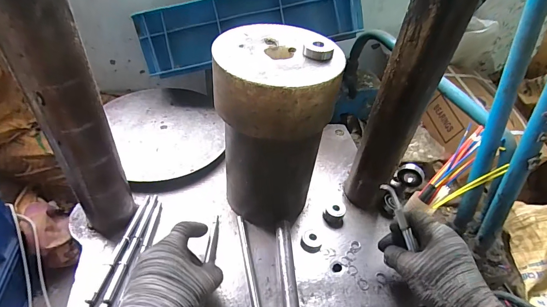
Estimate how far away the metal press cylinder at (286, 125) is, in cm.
43.5
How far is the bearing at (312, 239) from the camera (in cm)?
47.8
